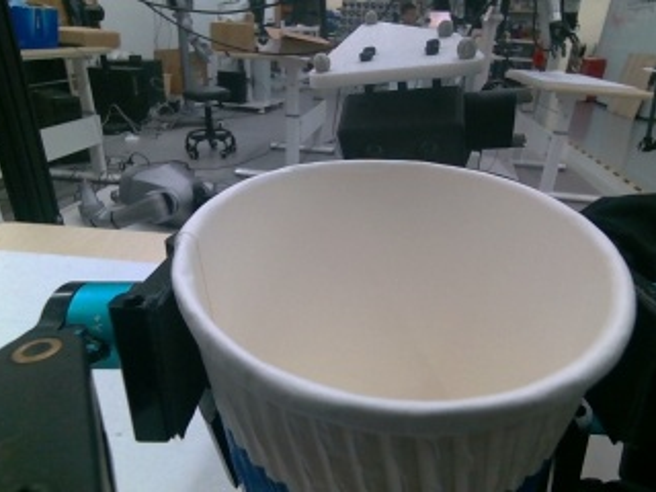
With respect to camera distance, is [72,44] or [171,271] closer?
[171,271]

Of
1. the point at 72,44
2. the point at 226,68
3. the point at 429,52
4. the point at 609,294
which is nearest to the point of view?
the point at 609,294

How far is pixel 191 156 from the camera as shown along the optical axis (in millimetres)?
2983

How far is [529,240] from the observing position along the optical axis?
0.091 meters

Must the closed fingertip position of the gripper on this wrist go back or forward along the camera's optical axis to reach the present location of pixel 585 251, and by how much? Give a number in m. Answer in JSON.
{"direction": "back", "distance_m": 0.034}

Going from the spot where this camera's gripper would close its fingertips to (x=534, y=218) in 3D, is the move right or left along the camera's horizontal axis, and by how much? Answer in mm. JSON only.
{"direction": "right", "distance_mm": 30}

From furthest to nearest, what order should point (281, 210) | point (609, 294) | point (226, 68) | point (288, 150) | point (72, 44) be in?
1. point (226, 68)
2. point (288, 150)
3. point (72, 44)
4. point (281, 210)
5. point (609, 294)

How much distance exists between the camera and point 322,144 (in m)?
3.304

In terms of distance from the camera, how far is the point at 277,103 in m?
4.347

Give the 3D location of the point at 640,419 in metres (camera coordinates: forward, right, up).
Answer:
(0.070, 0.050, -0.028)

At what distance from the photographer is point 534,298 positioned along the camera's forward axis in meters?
0.089

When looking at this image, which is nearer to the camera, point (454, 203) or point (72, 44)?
point (454, 203)

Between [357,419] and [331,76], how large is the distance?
11.0 centimetres

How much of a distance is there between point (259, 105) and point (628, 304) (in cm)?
426.1

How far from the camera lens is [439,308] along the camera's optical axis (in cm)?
11.2

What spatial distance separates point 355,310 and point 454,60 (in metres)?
0.075

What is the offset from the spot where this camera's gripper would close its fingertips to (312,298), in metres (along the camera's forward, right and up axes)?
(0.000, -0.017, -0.006)

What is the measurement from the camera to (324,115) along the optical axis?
3123 mm

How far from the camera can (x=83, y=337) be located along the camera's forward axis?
6.9 cm

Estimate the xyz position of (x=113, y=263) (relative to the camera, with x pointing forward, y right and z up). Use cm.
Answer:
(49.7, -23.6, -1.9)

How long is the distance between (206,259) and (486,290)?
0.061 m

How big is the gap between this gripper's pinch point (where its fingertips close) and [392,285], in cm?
0.7

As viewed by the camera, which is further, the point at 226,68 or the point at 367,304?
the point at 226,68

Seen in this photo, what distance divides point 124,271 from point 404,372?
43.6 centimetres

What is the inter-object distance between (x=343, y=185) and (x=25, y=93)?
4.264 ft

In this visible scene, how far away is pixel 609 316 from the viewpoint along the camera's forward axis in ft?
0.213

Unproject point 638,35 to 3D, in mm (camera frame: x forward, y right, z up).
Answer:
(3668, 2633, 1783)
